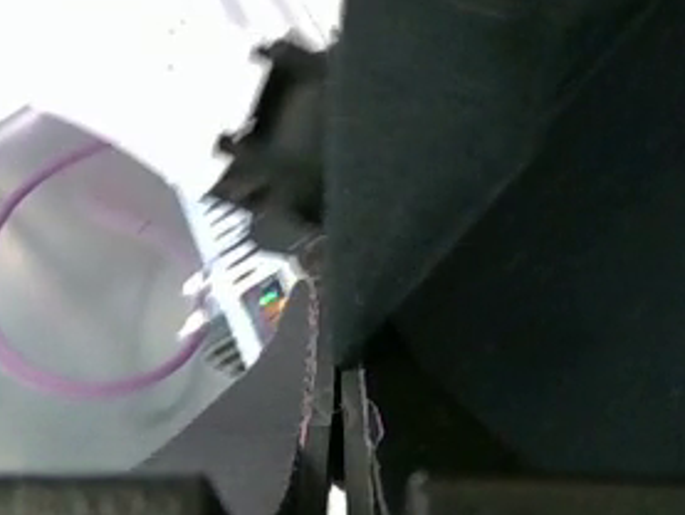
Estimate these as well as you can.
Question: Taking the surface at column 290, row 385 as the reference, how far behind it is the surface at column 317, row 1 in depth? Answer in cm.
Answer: Approx. 55.8 centimeters

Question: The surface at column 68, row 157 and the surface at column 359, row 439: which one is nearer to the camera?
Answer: The surface at column 359, row 439

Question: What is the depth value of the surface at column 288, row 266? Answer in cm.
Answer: Approx. 55.8 centimeters

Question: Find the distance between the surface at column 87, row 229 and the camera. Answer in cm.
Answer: Approx. 64.0 centimeters

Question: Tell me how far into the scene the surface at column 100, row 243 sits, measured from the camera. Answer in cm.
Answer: Approx. 62.9 centimeters

